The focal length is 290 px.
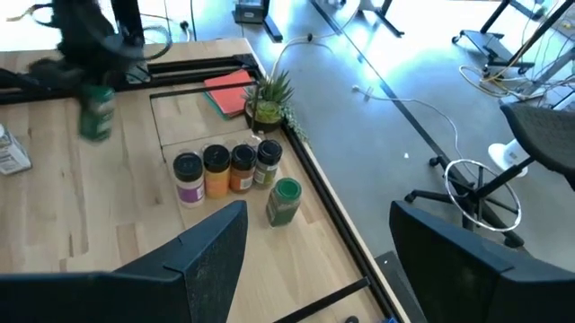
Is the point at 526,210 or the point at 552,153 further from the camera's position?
the point at 526,210

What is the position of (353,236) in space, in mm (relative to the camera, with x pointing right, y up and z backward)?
(126, -155, -611)

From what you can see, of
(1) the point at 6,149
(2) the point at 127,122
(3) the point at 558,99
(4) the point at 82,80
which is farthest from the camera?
(3) the point at 558,99

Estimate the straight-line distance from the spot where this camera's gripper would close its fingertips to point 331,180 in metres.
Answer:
1.596

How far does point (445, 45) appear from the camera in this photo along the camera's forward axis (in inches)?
119.06

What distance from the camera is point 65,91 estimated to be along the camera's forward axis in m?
0.668

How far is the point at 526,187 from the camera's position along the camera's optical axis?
201.3 centimetres

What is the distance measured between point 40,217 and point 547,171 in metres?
2.863

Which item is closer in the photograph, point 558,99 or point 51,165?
point 51,165

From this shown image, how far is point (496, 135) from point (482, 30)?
1513 mm

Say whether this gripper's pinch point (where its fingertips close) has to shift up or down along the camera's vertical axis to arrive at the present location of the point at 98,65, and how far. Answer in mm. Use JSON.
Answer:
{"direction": "up", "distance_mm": 171}

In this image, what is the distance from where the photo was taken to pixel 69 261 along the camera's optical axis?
483mm

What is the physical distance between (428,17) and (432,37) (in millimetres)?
429

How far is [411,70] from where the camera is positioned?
2613 mm

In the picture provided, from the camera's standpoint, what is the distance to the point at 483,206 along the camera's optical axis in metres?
1.630

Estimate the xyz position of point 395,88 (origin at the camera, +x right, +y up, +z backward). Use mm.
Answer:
(842, 610, -2389)

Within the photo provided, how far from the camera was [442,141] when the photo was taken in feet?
6.918

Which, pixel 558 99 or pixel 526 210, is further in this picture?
pixel 558 99

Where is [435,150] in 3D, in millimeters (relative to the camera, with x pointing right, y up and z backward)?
(992, 86, -2029)

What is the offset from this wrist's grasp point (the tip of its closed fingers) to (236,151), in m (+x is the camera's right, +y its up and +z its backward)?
(-0.108, 0.038, -0.394)

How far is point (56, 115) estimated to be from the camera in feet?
2.118

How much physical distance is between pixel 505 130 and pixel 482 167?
882mm

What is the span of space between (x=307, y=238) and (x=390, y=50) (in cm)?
262.2

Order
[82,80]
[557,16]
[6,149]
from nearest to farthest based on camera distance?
[82,80]
[6,149]
[557,16]

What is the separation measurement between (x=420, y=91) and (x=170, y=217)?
7.857ft

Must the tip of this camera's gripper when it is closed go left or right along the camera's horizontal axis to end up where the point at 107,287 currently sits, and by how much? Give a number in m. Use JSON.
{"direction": "left", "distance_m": 0.035}

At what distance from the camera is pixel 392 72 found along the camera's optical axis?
8.292ft
